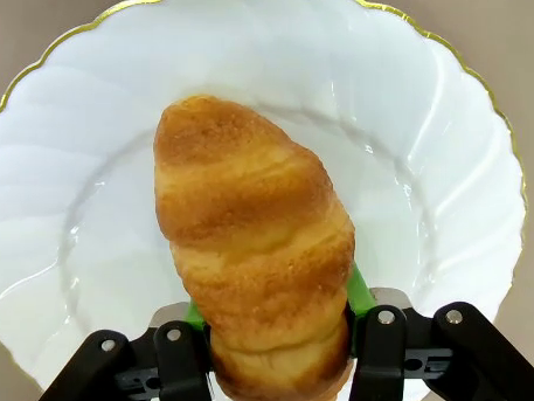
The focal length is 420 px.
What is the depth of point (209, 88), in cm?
12.3
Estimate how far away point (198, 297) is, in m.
0.107
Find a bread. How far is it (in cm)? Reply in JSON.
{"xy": [250, 230], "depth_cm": 10.4}
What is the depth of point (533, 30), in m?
0.130
